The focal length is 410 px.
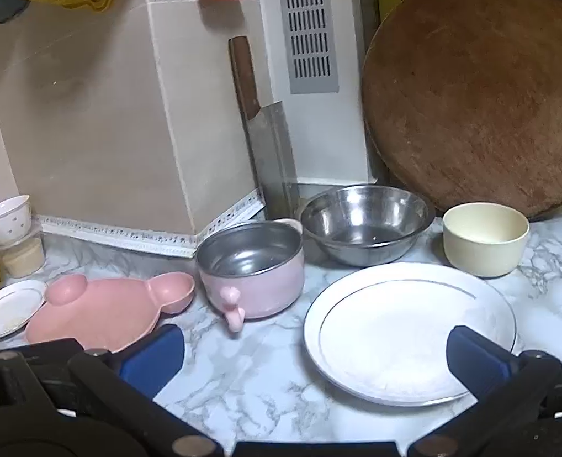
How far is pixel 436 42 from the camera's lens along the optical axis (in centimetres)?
47.9

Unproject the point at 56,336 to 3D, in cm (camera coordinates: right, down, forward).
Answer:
(-29.2, 13.7, 46.2)

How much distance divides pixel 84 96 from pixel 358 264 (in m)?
0.429

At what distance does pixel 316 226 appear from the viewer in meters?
0.574

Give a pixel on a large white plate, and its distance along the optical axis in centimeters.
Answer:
(403, 331), 39.2 centimeters

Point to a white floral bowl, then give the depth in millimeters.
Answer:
(6,218), 590 millimeters

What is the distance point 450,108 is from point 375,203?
0.176 metres

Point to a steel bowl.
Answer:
(367,224)

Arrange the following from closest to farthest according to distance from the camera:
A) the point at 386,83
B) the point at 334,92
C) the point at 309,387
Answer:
the point at 309,387 < the point at 386,83 < the point at 334,92

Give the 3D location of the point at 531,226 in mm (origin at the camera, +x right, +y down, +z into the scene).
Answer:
(380, -3, 542)

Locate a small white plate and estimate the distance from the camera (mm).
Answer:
(7, 309), 548 mm

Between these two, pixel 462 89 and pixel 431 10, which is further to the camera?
pixel 462 89

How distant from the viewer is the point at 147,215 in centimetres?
53.7

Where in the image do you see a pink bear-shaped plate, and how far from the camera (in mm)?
(105, 309), 502 mm

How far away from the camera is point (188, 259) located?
20.11 inches

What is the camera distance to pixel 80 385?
7.7 centimetres

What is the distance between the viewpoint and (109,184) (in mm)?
548

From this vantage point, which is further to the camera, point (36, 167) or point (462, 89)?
point (36, 167)

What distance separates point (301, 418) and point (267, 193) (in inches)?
14.11

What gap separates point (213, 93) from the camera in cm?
50.9

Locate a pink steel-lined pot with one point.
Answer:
(252,271)

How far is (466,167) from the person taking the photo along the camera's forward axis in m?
0.549

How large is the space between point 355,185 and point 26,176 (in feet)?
1.974
